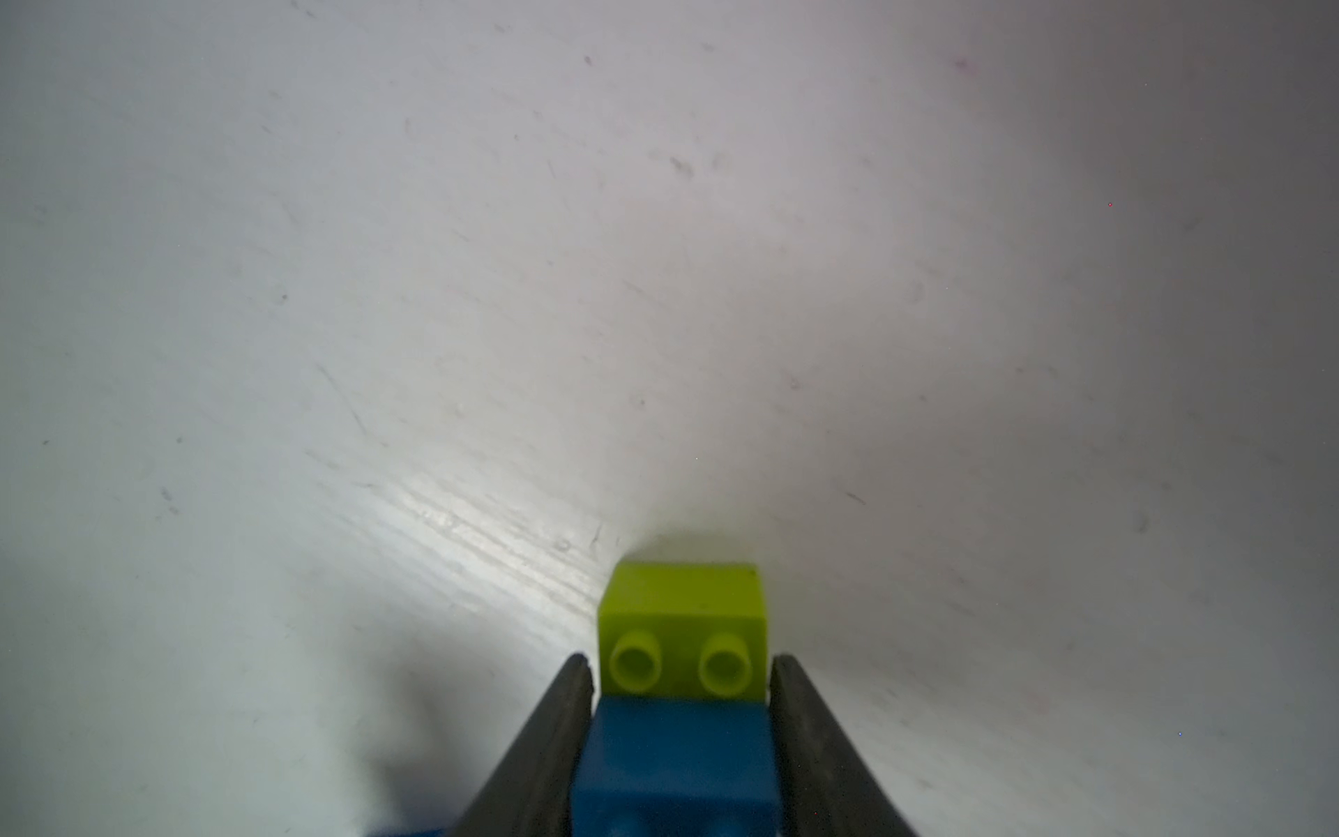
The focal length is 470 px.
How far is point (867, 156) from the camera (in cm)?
9.1
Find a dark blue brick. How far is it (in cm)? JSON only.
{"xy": [675, 761], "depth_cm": 7.4}
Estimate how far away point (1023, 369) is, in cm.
9.6
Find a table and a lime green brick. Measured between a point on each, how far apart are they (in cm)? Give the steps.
Table: at (434, 291), depth ≈ 9.8 cm
Lime green brick: at (681, 623), depth ≈ 8.5 cm
Difference across the image ≈ 7.8 cm
Depth difference = 9.8 - 8.5 = 1.3 cm
Total distance = √(difference across the image² + depth difference²) = √(7.8² + 1.3²) = 7.9 cm
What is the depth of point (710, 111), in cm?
9.0
